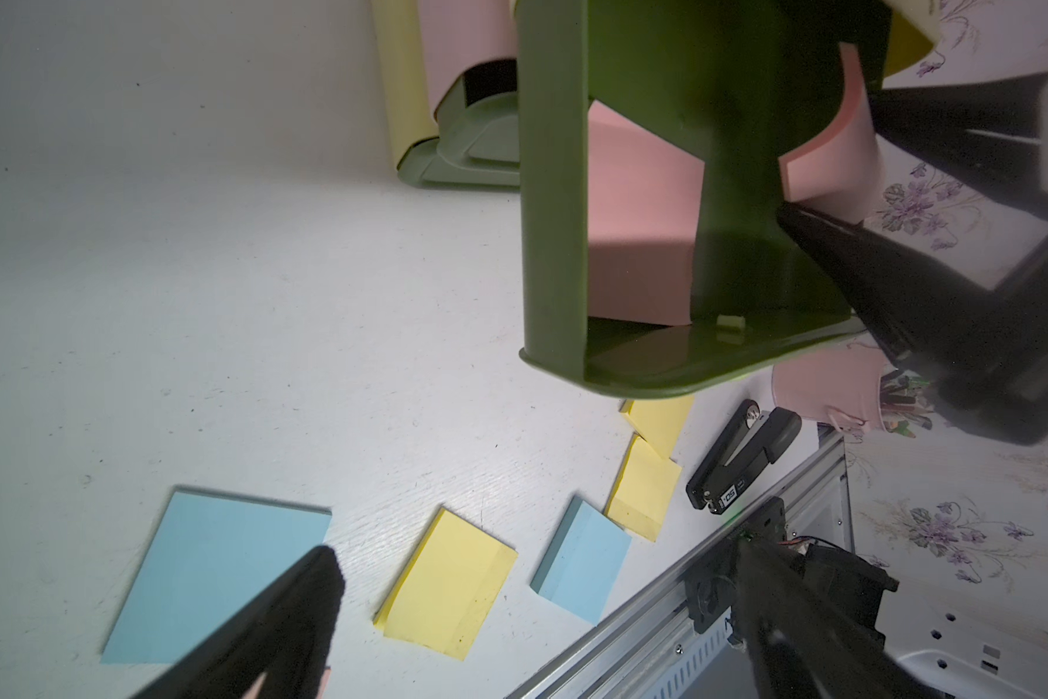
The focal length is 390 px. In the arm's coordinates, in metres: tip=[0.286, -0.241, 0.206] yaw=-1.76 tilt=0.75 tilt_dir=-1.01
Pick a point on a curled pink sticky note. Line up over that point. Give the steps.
Curled pink sticky note: pixel (466, 24)
Going straight down, the gripper lands at: (379, 430)
Gap right in the picture ≈ 0.002 m
Gap up in the picture ≈ 0.163 m
Picture right, in the arm's axes = (cos(yaw), sin(yaw)) = (cos(-1.76), sin(-1.76)) = (-0.188, -0.982)
Picture up, in the arm's axes = (-sin(yaw), cos(yaw)) = (0.982, -0.188)
Move = gap right × picture right + gap up × picture up = 0.002 × (-0.188, -0.982) + 0.163 × (0.982, -0.188) = (0.160, -0.033) m
New position = tip + move = (0.286, -0.241) + (0.160, -0.033) = (0.446, -0.274) m
Distance to move = √(0.160² + (-0.033)²) = 0.163 m
Lined up already (within 0.02 m)? 0.163 ≥ 0.02, so no
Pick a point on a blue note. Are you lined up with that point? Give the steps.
Blue note: pixel (575, 575)
Going straight down, the gripper lands at: (379, 430)
Gap right in the picture ≈ 0.154 m
Gap up in the picture ≈ -0.130 m
Picture right, in the arm's axes = (cos(yaw), sin(yaw)) = (cos(-1.76), sin(-1.76)) = (-0.188, -0.982)
Picture up, in the arm's axes = (-sin(yaw), cos(yaw)) = (0.982, -0.188)
Move = gap right × picture right + gap up × picture up = 0.154 × (-0.188, -0.982) + (-0.130) × (0.982, -0.188) = (-0.157, -0.127) m
New position = tip + move = (0.286, -0.241) + (-0.157, -0.127) = (0.129, -0.368) m
Distance to move = √((-0.157)² + (-0.127)²) = 0.202 m
Lined up (within 0.02 m)? 0.202 ≥ 0.02, so no
